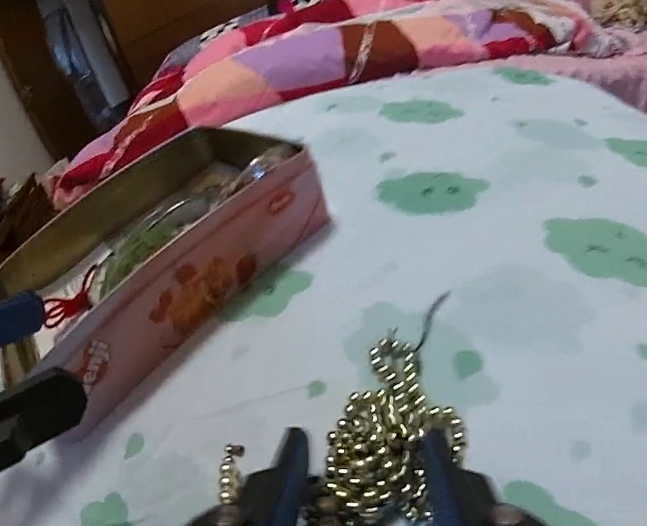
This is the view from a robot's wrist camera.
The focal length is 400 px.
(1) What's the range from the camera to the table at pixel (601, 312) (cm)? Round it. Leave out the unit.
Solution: 14
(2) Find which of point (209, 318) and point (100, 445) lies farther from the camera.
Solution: point (209, 318)
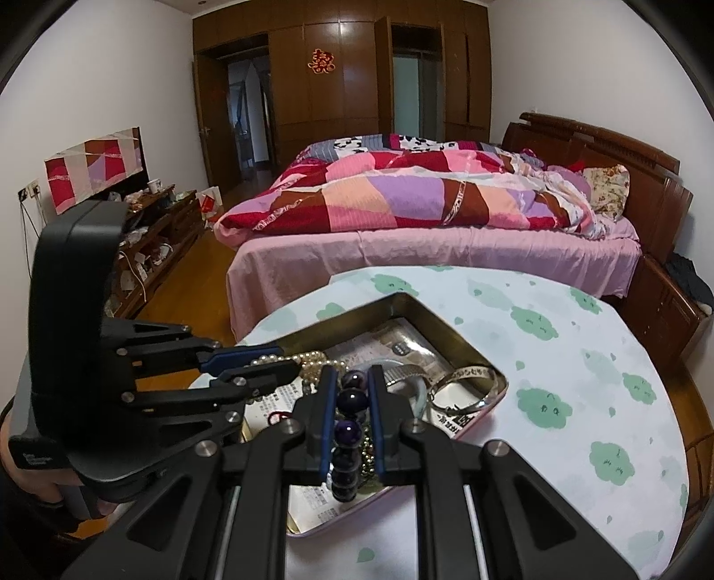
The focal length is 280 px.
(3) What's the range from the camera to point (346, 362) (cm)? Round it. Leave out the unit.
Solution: 26
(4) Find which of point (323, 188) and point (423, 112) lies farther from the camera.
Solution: point (423, 112)
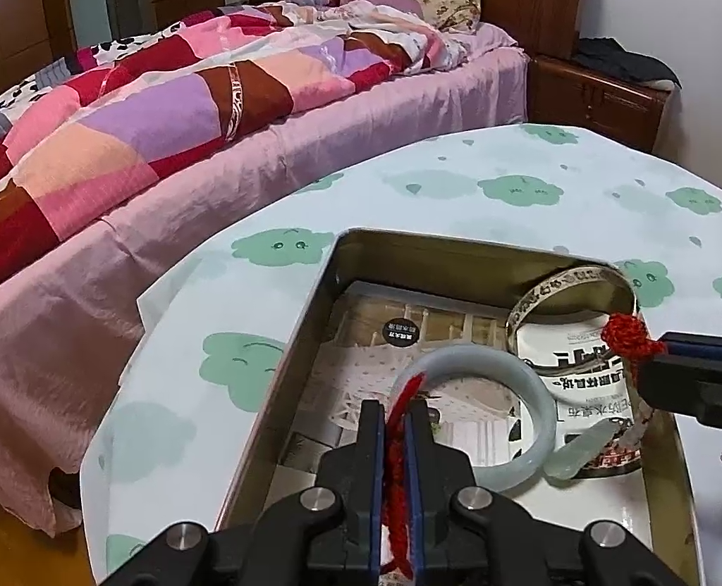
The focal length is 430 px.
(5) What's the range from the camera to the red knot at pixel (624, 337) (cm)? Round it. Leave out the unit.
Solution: 12
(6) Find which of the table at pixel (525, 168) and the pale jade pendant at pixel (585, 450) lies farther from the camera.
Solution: table
